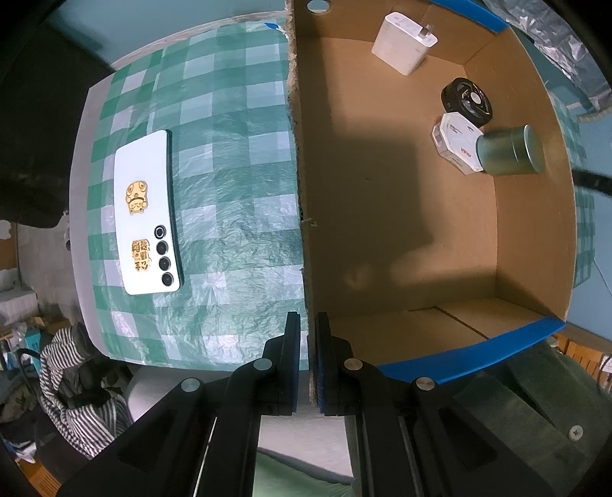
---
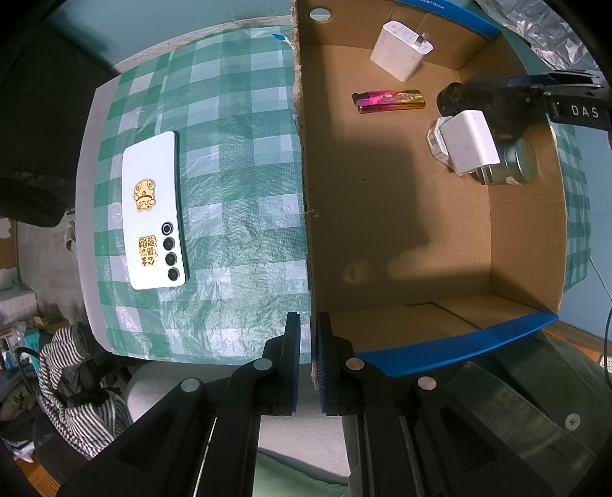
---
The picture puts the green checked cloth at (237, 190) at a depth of 20.5 cm.
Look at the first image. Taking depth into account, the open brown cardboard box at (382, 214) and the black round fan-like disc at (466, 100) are 16.3 cm apart.
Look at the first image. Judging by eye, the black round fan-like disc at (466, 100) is 15.6 cm from the camera.
